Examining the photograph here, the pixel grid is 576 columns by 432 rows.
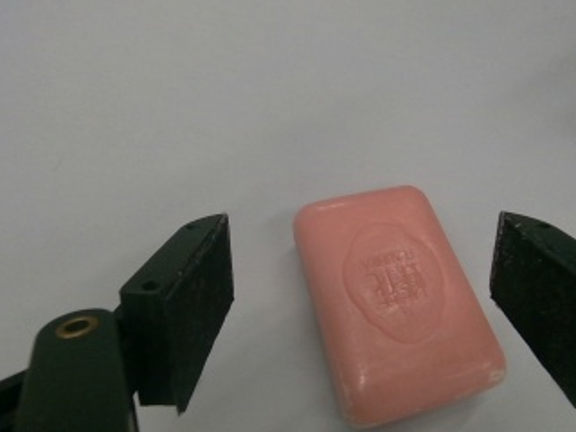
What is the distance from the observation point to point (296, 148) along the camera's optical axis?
0.194 m

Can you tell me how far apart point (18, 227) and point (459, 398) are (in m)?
0.184

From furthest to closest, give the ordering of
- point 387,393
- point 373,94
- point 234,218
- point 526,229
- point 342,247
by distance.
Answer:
1. point 373,94
2. point 234,218
3. point 342,247
4. point 387,393
5. point 526,229

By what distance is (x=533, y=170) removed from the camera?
7.13 inches

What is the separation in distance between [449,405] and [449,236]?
0.222 feet

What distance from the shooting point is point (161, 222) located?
17.4 centimetres

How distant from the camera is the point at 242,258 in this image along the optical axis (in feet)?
0.536

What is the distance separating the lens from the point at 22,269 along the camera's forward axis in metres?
0.165

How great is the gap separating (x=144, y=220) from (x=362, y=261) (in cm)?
9.9

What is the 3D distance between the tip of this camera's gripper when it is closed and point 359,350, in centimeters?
3.3

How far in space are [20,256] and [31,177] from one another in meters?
0.042

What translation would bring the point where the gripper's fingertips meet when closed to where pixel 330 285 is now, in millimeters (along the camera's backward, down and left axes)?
(-15, 15, 6)

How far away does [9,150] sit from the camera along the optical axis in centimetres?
19.9

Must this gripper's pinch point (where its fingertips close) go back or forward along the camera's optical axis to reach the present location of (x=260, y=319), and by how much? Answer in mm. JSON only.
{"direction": "forward", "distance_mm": 37}

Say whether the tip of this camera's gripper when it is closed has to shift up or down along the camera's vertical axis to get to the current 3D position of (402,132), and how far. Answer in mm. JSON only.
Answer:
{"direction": "up", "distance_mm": 51}

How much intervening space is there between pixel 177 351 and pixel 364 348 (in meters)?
0.063

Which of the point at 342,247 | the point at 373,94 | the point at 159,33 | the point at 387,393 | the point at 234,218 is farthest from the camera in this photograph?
the point at 159,33

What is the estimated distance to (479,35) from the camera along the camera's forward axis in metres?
0.239

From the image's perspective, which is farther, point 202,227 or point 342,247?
point 342,247

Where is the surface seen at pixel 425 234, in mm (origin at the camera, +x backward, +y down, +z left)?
(-135, 7, -49)

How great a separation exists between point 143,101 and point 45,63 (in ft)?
0.224

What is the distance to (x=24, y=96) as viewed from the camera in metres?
0.220

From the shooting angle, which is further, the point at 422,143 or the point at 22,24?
the point at 22,24

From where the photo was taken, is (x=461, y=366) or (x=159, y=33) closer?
(x=461, y=366)

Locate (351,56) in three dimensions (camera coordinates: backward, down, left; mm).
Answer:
(-230, -95, -38)

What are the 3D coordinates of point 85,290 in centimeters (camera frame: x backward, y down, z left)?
(-15.9, 2.9, 7.8)

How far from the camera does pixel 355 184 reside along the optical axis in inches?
7.12
